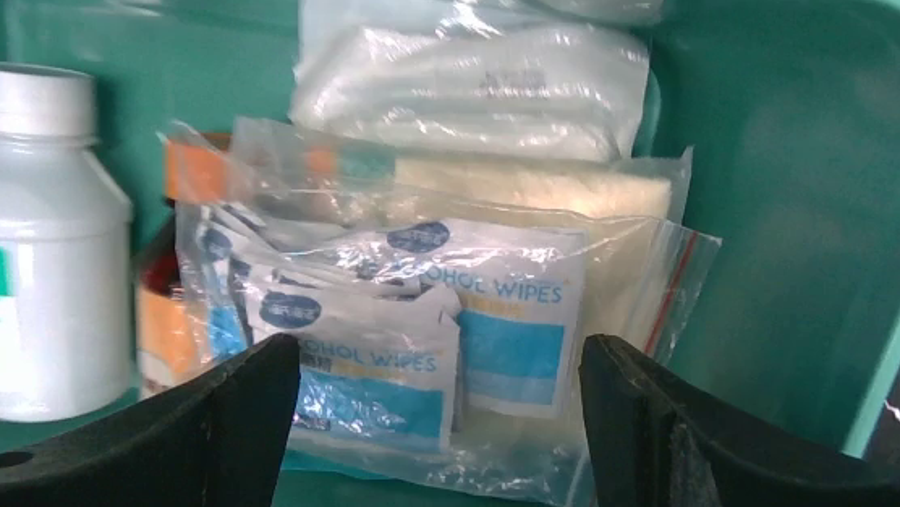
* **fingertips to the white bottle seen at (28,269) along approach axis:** 2.8 cm
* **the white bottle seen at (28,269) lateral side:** Left
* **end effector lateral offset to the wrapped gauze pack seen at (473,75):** 0.9 cm right
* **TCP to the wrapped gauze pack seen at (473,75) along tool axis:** 6.8 cm
